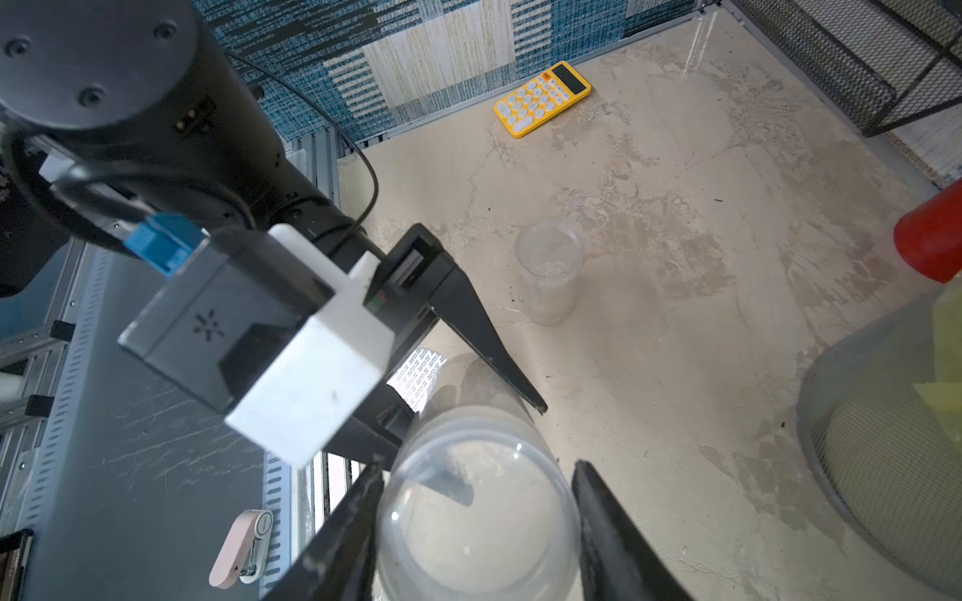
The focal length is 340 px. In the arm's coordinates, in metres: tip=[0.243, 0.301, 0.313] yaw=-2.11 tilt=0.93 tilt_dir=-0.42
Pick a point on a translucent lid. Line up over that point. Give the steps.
Translucent lid: pixel (476, 520)
Where the gripper would land: (477, 490)
Offset right in the image ≈ 0.001 m
Offset up in the image ≈ -0.005 m
Image right, in the arm's axes = (cos(yaw), sin(yaw)) = (cos(-2.11), sin(-2.11)) = (-0.513, -0.858)
Image up, in the arm's axes = (-sin(yaw), cos(yaw)) = (0.858, -0.513)
Move = offset right × image right + offset up × image up = 0.001 × (-0.513, -0.858) + (-0.005) × (0.858, -0.513) = (-0.005, 0.002) m
New position = tip + move = (0.243, 0.301) + (-0.005, 0.002) = (0.238, 0.303) m
Distance to move = √((-0.005)² + 0.002²) = 0.005 m
Already lined up (within 0.02 m)? 0.005 < 0.02, so yes
